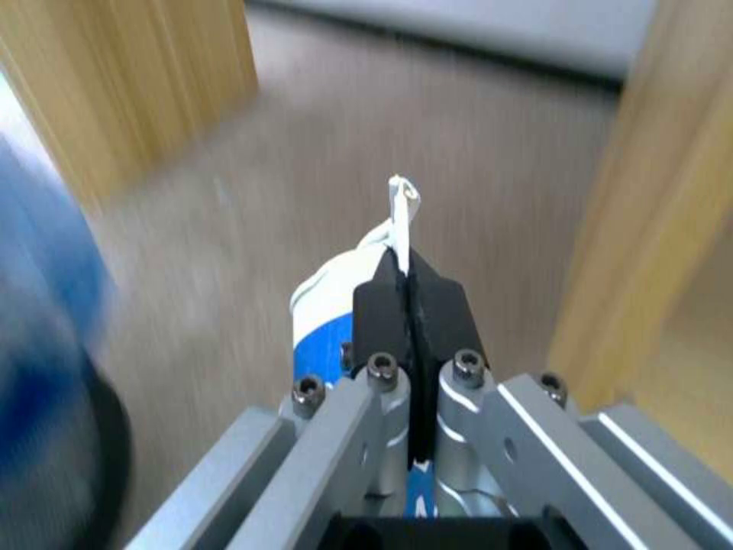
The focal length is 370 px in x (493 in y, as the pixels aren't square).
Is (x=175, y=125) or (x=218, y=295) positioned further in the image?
(x=175, y=125)

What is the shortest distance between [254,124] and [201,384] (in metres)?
0.434

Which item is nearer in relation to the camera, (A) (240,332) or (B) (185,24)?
(A) (240,332)

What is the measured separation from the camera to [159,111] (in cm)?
70.2

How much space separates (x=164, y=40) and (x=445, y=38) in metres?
0.582

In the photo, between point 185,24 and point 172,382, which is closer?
point 172,382

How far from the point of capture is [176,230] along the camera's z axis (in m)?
0.596

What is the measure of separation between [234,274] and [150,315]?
0.389 ft

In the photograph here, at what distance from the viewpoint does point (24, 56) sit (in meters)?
0.514

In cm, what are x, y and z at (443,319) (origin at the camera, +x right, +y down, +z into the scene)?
(2.2, 1.0, 10.9)

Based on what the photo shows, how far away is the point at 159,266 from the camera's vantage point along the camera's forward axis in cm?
55.9

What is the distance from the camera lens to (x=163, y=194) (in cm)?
64.6

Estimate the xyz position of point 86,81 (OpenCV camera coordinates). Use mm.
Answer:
(-449, -230, 584)

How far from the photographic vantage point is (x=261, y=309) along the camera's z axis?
49.8 centimetres

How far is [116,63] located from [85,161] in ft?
0.440

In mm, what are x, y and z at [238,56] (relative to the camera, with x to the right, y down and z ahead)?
(-291, -367, 829)

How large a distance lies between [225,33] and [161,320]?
51.4 cm

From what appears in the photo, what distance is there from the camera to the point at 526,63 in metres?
0.780

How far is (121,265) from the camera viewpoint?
22.22 inches

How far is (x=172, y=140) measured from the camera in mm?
733

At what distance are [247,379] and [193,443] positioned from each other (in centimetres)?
7.7
